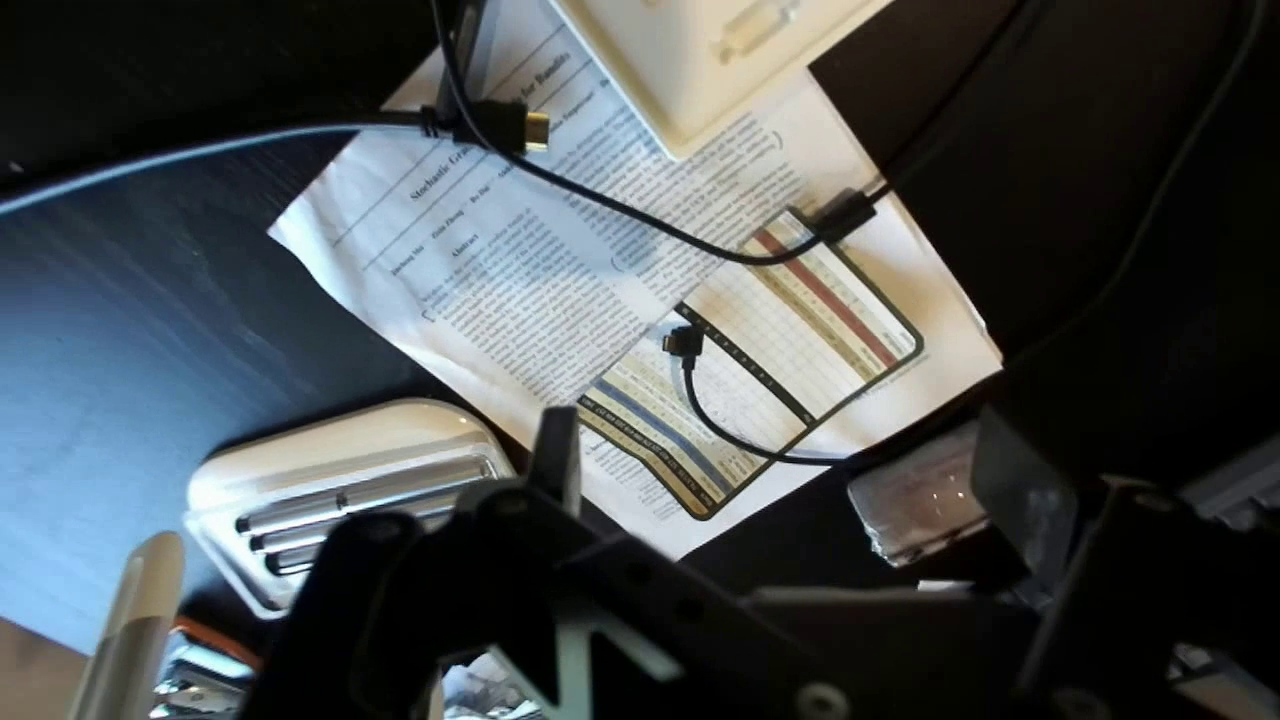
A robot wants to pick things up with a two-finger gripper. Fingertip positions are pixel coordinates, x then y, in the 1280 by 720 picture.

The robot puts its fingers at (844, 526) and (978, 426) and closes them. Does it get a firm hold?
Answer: Yes

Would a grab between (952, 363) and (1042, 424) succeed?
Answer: No

